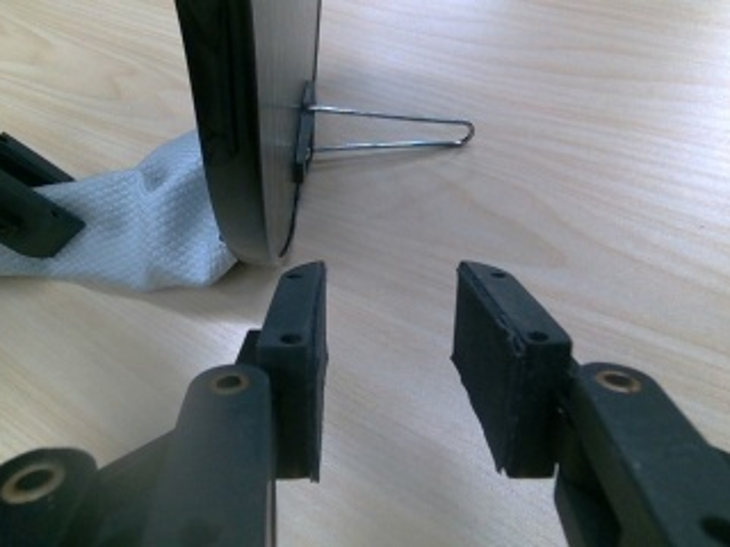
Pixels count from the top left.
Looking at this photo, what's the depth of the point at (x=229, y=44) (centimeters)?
8.4 centimeters
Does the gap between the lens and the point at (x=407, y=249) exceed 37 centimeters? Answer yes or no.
no
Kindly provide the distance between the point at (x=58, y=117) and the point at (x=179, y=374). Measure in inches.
7.1 inches
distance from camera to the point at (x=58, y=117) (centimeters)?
25.9 centimeters
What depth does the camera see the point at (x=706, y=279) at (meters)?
0.174 meters
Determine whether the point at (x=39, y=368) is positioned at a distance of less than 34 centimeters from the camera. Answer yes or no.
yes
